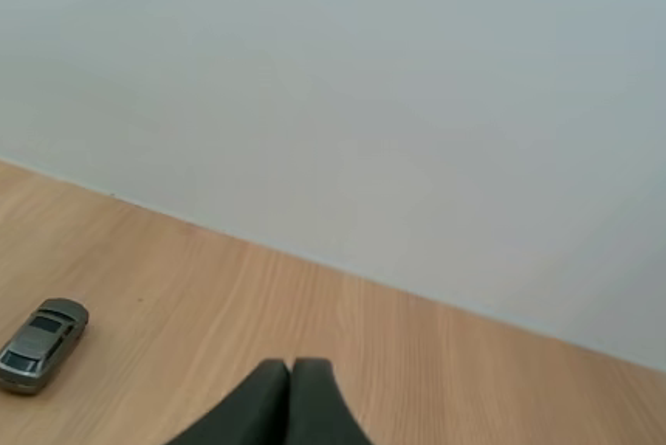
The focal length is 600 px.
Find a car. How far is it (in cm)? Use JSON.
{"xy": [25, 365], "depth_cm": 29.2}
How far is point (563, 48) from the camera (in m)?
0.43
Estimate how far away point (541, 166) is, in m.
0.46
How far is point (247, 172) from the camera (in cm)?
47.9
